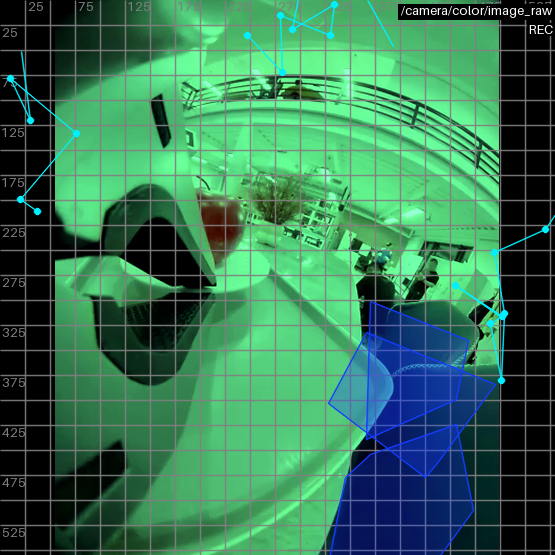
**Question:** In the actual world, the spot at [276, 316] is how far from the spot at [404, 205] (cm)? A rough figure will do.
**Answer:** 521 cm

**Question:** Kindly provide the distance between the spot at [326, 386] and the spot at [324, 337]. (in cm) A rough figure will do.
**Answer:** 6 cm

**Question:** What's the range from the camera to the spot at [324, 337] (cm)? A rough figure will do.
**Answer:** 17 cm

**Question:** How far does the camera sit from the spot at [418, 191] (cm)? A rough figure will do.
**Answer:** 248 cm

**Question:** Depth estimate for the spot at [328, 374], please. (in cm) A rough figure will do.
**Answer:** 12 cm

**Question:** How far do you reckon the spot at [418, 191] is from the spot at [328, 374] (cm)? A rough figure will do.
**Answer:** 428 cm

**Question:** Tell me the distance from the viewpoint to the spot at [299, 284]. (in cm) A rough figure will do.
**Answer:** 33 cm

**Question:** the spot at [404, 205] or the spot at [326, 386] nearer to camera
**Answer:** the spot at [326, 386]

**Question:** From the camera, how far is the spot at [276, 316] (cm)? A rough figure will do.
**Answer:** 19 cm

